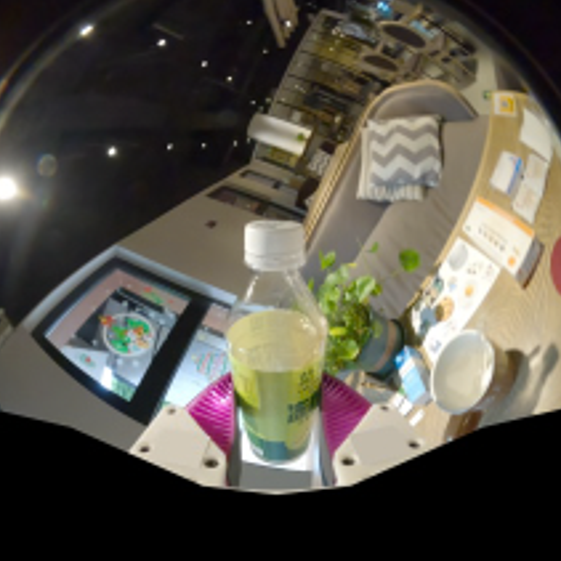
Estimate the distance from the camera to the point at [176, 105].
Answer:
~1.99 metres.
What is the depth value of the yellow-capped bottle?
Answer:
I don't see a yellow-capped bottle.
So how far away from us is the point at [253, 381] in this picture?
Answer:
~0.10 metres.
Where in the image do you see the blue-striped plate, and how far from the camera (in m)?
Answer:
I don't see a blue-striped plate.
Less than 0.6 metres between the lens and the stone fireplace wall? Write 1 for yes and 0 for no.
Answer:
I can't answer that: there isn't a stone fireplace wall in the photo.
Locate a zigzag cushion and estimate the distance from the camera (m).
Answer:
[400, 163], 0.86 metres
